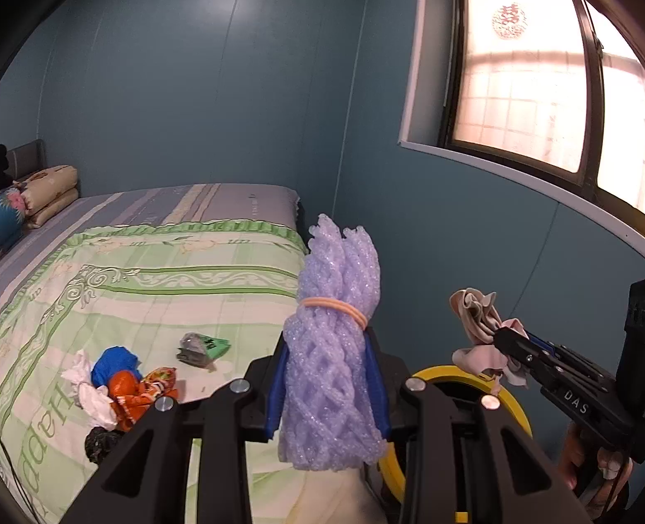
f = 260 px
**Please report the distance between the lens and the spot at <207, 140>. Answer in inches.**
The spot at <207, 140> sits about 55.4 inches away.

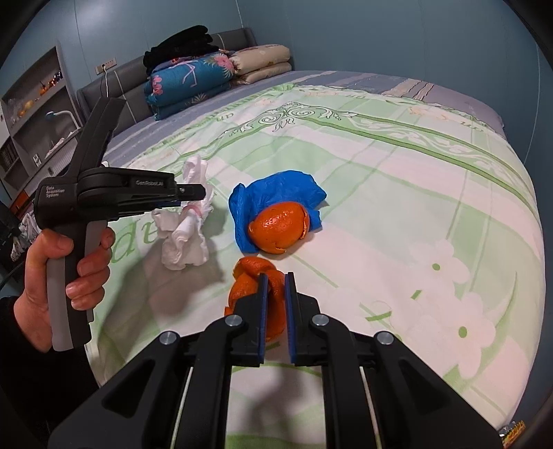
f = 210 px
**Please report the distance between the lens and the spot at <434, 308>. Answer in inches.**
The spot at <434, 308> sits about 4.7 inches away.

